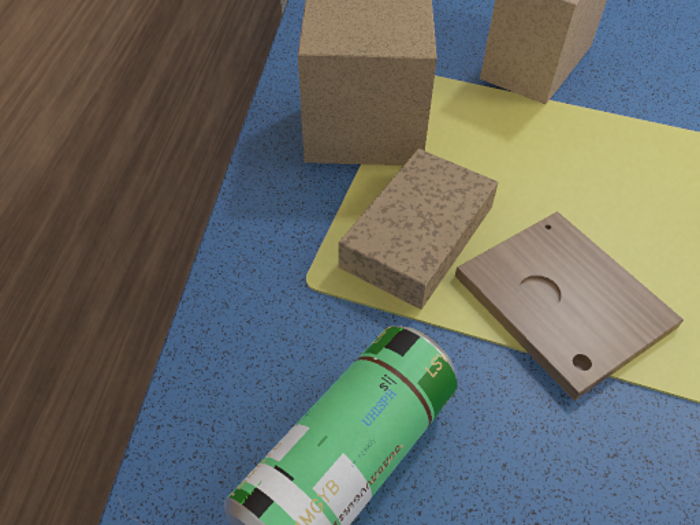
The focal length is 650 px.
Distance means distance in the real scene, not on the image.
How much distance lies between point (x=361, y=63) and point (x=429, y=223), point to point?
12 centimetres.
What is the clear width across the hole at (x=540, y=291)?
3 centimetres.
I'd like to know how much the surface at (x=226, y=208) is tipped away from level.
0 deg.
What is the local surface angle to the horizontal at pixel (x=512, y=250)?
0 deg.
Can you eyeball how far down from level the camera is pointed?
52 deg.
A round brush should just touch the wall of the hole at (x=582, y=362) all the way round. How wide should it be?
1 centimetre.
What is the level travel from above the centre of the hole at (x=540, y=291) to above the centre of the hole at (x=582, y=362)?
5 centimetres.
